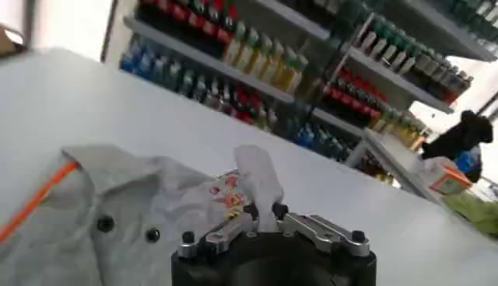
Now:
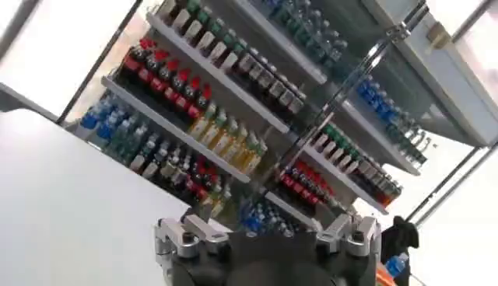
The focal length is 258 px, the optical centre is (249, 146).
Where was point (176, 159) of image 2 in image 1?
[215, 91]
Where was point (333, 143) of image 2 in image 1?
[383, 41]
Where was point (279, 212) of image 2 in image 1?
[329, 128]
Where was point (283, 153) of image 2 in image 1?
[325, 64]
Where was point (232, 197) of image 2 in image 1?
[278, 120]
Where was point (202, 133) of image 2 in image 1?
[236, 58]
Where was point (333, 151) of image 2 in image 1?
[384, 51]
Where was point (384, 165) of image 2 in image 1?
[448, 57]
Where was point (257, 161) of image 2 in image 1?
[299, 76]
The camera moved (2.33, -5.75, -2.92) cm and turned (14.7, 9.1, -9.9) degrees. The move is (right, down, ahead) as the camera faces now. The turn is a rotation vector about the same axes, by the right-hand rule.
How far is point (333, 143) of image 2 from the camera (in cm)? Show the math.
Same point in image 1: (383, 41)
Lens distortion: small
With the camera's turn undone = (383, 41) rotated by (-14.7, -9.1, 9.9) degrees = (337, 134)
Shift in y = 134 - 143 = -9 px, too small to triangulate
Depth by eye ≈ 151.7 cm
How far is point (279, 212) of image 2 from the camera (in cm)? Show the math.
Same point in image 1: (329, 128)
Lens distortion: small
With the camera's turn undone = (329, 128) rotated by (-14.7, -9.1, 9.9) degrees = (283, 205)
Shift in y = 205 - 212 = -7 px, too small to triangulate
Depth by eye ≈ 170.1 cm
